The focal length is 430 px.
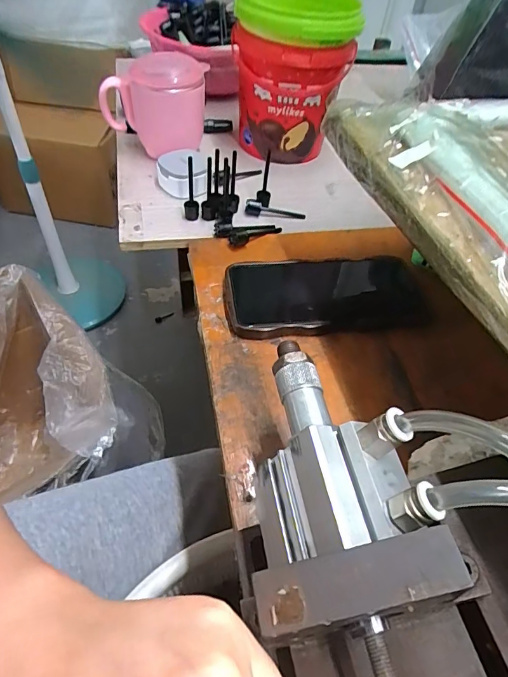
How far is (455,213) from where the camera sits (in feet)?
0.74

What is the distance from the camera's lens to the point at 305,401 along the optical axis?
22.3 cm

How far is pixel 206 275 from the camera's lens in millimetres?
381

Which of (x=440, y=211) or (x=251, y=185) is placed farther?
(x=251, y=185)

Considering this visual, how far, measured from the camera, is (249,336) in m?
0.34

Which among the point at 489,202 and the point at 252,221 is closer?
the point at 489,202

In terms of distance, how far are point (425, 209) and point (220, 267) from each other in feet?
0.65

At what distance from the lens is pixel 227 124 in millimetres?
561

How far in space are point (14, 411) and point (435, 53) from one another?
37.49 inches

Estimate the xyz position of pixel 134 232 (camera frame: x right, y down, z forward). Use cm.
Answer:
(-11.5, -10.1, 41.2)

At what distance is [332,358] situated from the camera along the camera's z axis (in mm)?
337

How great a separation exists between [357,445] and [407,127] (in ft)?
0.68

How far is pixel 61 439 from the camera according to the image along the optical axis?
604 mm

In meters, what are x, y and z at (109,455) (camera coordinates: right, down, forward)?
(-0.190, 0.154, 0.566)

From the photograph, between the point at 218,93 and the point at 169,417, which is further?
the point at 169,417

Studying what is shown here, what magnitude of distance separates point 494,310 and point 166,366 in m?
1.05

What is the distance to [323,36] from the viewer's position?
431 mm

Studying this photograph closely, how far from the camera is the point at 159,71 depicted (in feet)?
1.45

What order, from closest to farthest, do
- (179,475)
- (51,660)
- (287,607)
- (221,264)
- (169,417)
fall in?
(51,660) < (287,607) < (221,264) < (179,475) < (169,417)

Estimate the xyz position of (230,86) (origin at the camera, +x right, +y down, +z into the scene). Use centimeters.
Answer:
(-3.3, -36.2, 61.6)

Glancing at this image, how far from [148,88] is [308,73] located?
16.5cm

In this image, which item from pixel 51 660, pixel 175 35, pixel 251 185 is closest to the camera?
pixel 51 660
